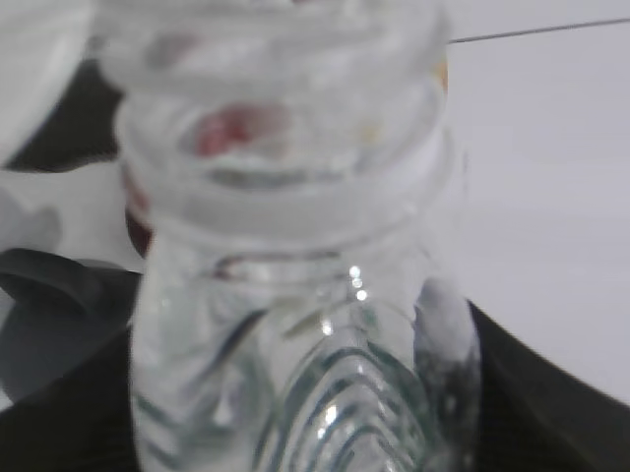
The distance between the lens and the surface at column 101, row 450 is 6.4 cm.
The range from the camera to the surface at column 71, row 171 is 30.6 cm.
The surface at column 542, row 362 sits 8.4 cm from the camera.
